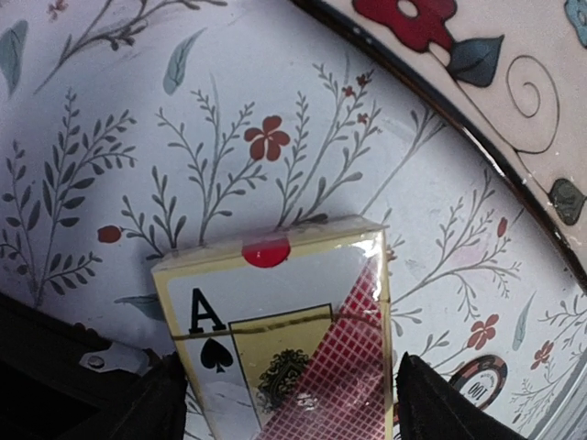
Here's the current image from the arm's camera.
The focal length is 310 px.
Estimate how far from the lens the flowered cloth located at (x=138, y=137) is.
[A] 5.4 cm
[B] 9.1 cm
B
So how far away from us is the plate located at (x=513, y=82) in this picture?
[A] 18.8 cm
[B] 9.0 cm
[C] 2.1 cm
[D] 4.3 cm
B
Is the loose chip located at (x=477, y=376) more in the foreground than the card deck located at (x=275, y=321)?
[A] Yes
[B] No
B
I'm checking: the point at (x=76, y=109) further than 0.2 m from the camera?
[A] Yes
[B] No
B
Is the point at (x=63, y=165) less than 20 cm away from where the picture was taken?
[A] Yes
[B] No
A
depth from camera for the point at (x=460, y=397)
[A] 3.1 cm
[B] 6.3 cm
B
